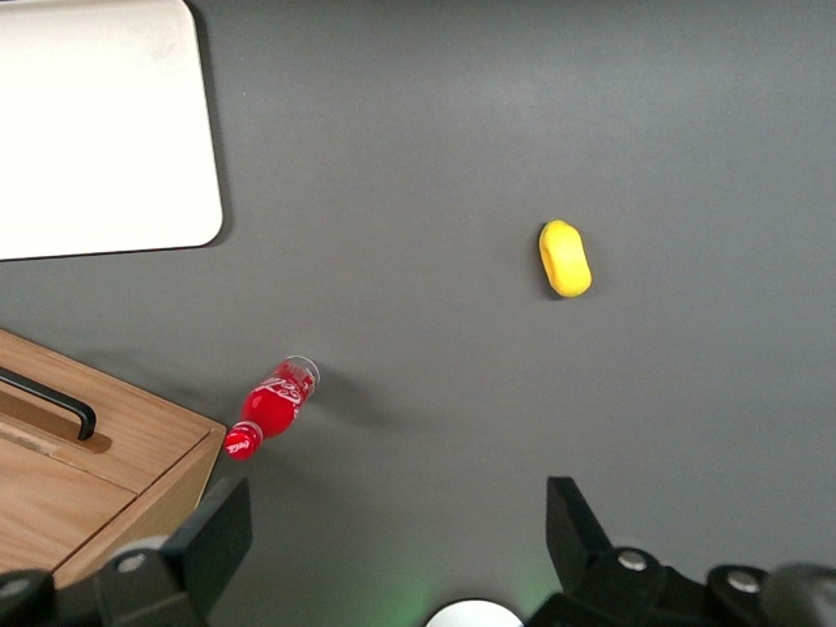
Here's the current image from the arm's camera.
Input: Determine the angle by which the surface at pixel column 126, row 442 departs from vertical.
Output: ~3 degrees
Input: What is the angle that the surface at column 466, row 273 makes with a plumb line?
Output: ~90 degrees
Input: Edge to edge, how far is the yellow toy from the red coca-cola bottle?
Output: ~0.284 m
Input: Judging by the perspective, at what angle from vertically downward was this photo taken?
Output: ~11 degrees
